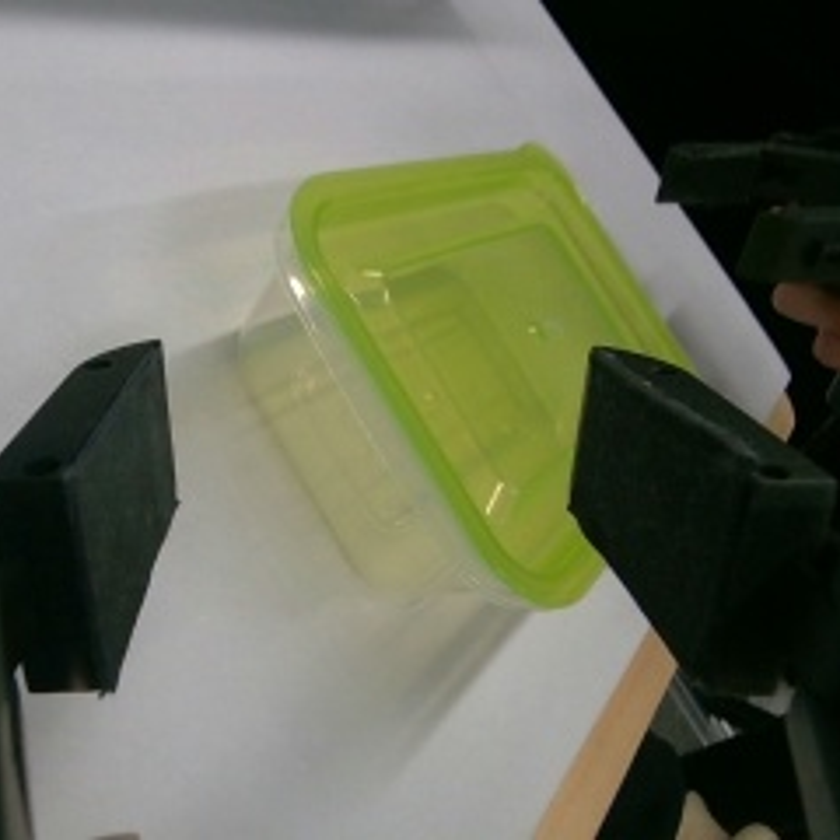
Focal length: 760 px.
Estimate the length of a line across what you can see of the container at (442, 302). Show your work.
Real span ≈ 10.8 cm
Opposite edges: (350, 174), (589, 581)
Span in the image = sqrt((589 - 350)^2 + (581 - 174)^2) = 472 px
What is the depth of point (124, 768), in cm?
14.1
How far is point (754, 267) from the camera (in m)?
0.261
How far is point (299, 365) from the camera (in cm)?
19.5
